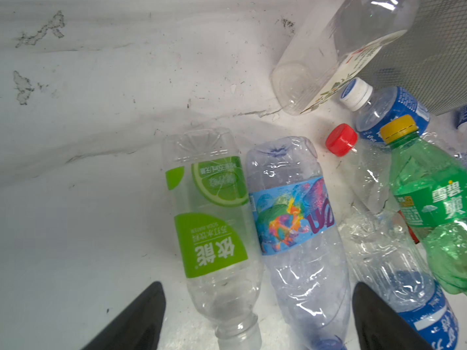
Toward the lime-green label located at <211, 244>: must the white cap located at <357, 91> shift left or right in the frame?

left

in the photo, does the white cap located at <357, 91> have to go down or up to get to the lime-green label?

down

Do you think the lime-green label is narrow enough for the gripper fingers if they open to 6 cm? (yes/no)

Yes.

